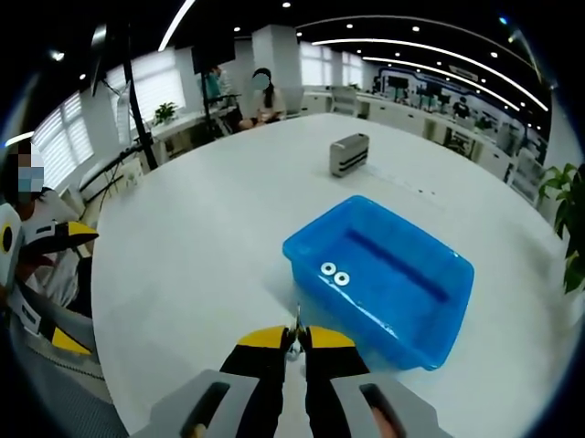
Now determine: the surface at <394, 101> or the surface at <345, 275>, which is farther from the camera?
A. the surface at <394, 101>
B. the surface at <345, 275>
=> A. the surface at <394, 101>
Of the surface at <193, 198> and the surface at <421, 240>, which sits deeper in the scene?
A. the surface at <193, 198>
B. the surface at <421, 240>
=> A. the surface at <193, 198>
As seen in the photo, which lies farther from the camera: the surface at <358, 126> or the surface at <435, 112>?
A. the surface at <435, 112>
B. the surface at <358, 126>
=> A. the surface at <435, 112>
For the log: distance between the surface at <193, 198> and the surface at <394, 101>?
A. 308 cm
B. 542 cm
C. 954 cm
D. 175 cm
=> B. 542 cm
How far does the surface at <284, 73> lie from the point of view of this shot?
A. 207 cm
B. 479 cm
C. 315 cm
=> C. 315 cm
